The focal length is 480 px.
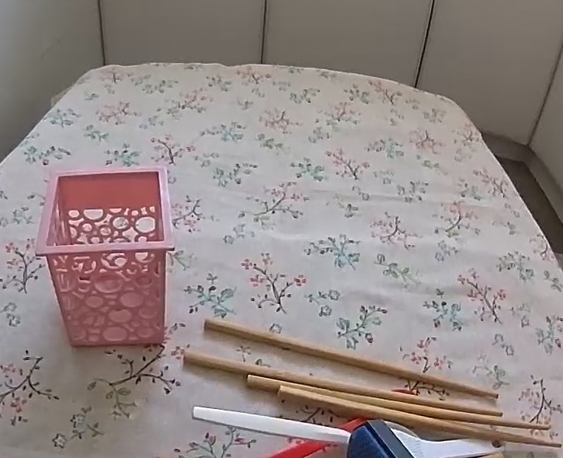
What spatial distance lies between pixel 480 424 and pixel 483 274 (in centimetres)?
16.7

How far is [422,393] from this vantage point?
1.098ft

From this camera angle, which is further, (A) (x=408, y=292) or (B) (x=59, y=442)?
(A) (x=408, y=292)

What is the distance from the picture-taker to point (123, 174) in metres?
0.301

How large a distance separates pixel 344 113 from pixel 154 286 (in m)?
0.442

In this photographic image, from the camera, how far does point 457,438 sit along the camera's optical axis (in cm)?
30.6

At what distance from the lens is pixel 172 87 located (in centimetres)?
63.4

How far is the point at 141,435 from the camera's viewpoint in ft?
0.887

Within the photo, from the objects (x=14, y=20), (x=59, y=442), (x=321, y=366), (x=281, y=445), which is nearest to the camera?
(x=59, y=442)

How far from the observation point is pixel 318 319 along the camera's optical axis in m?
0.369

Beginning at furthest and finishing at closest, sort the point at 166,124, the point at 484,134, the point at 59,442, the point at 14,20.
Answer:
the point at 484,134 → the point at 14,20 → the point at 166,124 → the point at 59,442

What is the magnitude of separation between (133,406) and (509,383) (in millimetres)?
298

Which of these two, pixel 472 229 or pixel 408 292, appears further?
pixel 472 229

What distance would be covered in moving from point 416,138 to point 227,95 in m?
0.260

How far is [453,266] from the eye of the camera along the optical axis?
44.3cm

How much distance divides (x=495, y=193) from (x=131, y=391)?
0.487m

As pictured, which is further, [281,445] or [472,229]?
[472,229]

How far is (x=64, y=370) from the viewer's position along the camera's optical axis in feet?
0.953

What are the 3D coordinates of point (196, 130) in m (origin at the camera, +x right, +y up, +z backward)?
(-0.098, 0.118, -0.558)

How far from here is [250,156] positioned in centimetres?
53.0

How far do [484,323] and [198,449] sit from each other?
0.272m

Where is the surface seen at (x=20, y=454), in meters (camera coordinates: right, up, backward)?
(-0.156, -0.139, -0.239)

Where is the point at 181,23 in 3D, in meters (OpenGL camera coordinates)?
(-0.218, 0.510, -1.090)
